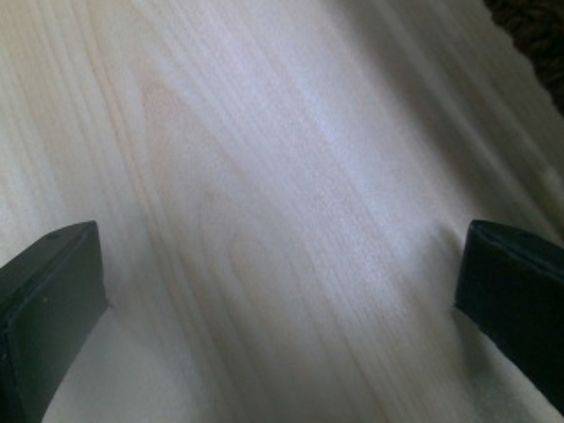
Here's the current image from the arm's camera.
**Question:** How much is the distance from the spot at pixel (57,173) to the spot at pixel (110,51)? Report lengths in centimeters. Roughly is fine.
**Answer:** About 4 centimetres.

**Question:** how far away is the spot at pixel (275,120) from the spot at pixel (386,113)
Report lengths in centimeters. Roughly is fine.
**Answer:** About 3 centimetres.

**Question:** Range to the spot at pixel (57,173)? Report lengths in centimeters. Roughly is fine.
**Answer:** About 10 centimetres.

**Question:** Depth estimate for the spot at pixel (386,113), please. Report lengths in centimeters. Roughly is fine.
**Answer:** About 11 centimetres.

